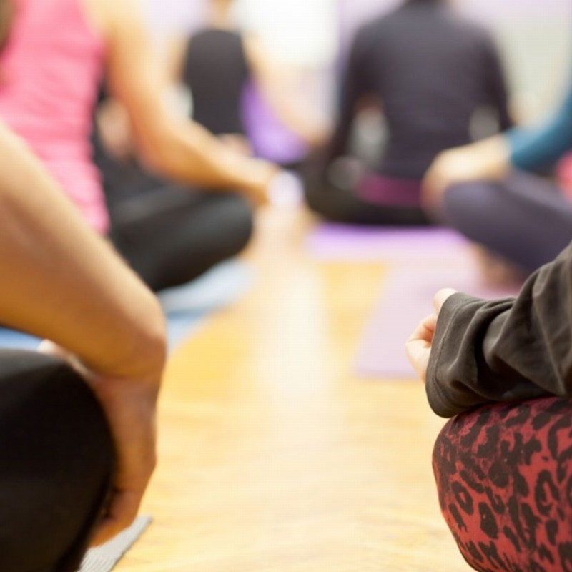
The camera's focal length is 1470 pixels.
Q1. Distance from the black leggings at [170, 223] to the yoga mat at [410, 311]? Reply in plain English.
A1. Best guess: 59cm.

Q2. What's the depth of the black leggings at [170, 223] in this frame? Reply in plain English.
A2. Looks like 342cm.

